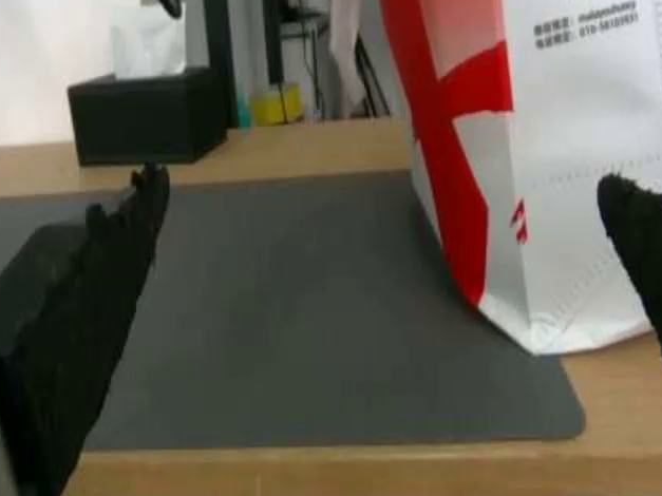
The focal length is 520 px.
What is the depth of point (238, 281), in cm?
46.5
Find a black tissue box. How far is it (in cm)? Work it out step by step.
Location: (168, 120)
Endpoints: (73, 125), (224, 112)
Span in pixels = √((224 - 73)² + (125 - 112)²) = 152 px
True span ≈ 22.9 cm
Depth = focal length · true span / span in pixels = 520 · 22.9 / 152 = 78.3 cm
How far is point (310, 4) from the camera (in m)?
2.351
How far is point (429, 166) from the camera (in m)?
0.377
